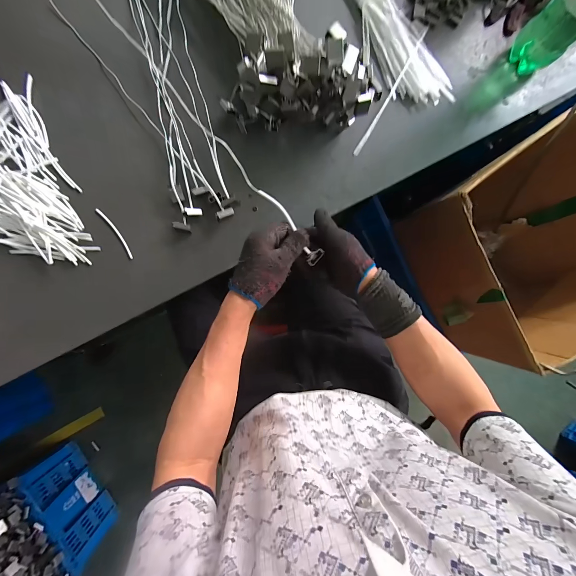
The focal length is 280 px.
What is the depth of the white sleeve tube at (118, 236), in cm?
55.2
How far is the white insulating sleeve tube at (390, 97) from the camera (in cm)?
63.2
